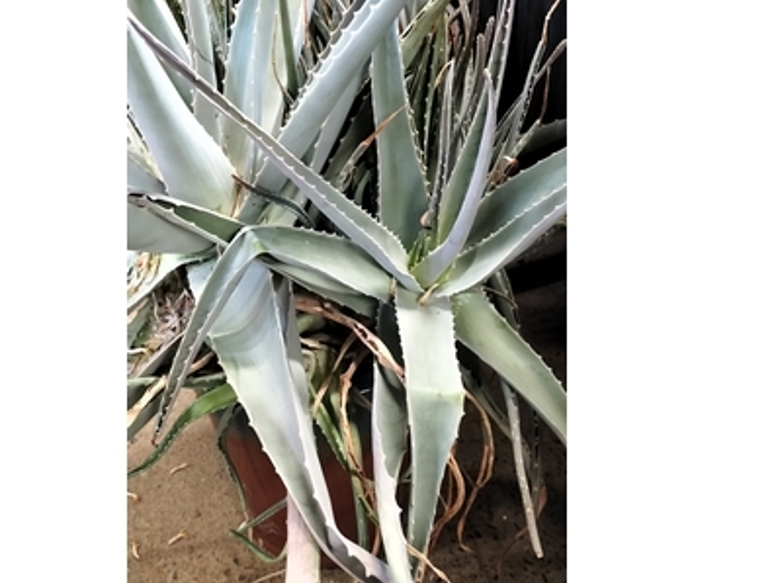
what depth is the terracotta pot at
2.28 m

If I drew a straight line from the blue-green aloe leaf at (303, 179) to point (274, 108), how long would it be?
0.31 m

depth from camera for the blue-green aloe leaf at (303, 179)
1.69 m

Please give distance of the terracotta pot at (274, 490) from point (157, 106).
0.88 m

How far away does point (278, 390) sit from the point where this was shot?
1.86 m

